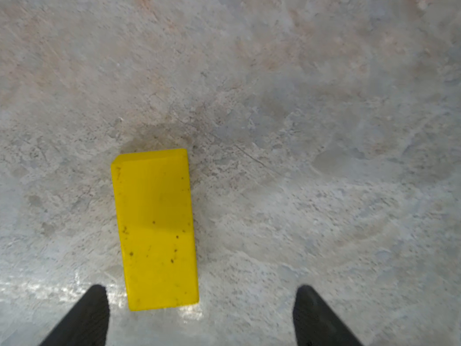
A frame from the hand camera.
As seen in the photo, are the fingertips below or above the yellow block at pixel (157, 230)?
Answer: Below
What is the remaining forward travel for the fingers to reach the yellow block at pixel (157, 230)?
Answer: 1.2 in
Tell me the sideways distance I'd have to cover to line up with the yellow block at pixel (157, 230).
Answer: Left by 0.8 in
